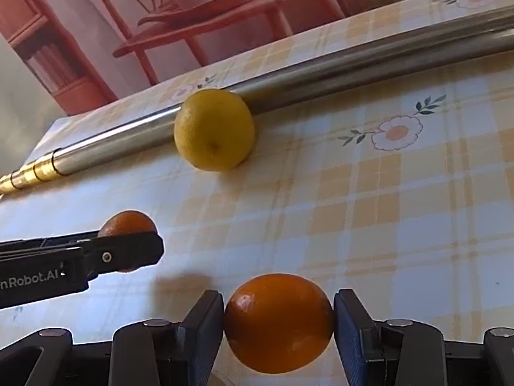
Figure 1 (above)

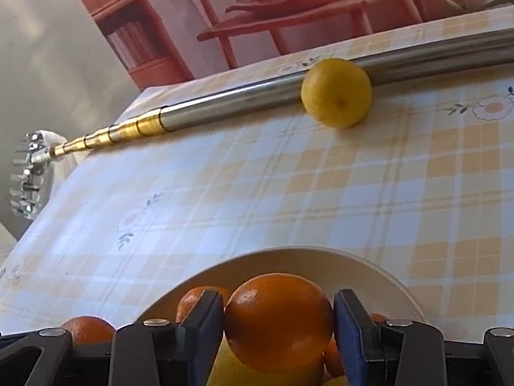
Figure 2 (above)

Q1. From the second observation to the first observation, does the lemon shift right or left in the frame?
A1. Left.

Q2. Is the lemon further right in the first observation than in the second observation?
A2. No.

